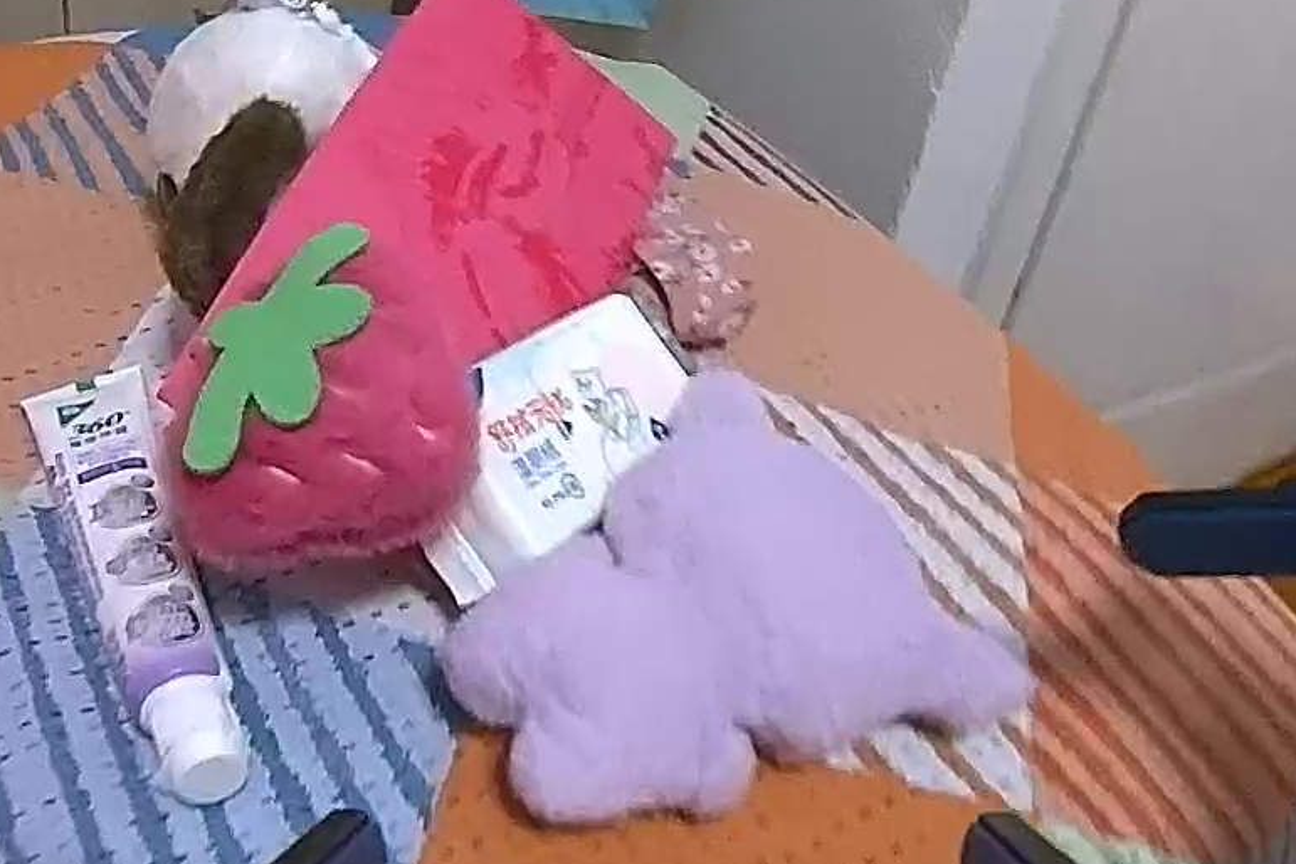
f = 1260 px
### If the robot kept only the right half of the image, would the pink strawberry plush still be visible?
No.

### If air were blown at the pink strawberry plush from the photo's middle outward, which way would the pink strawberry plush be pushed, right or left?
Left.

